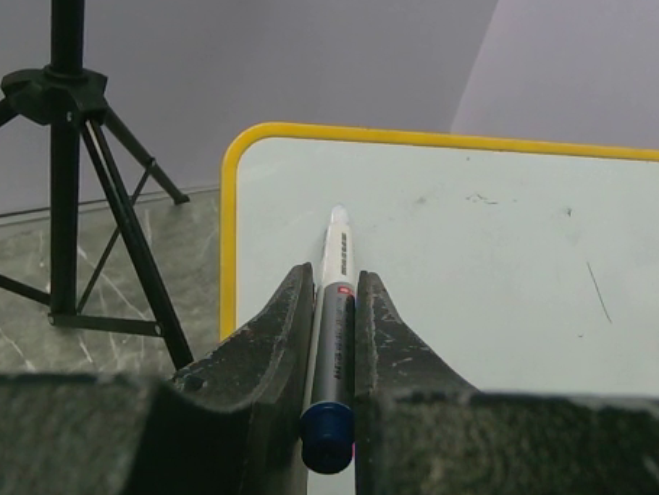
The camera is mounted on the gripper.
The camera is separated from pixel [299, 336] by 4 in.
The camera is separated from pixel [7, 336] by 19 in.
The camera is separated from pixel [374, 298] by 5 in.
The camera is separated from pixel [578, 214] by 11 in.
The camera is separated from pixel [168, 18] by 23 in.
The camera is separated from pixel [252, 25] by 25 in.
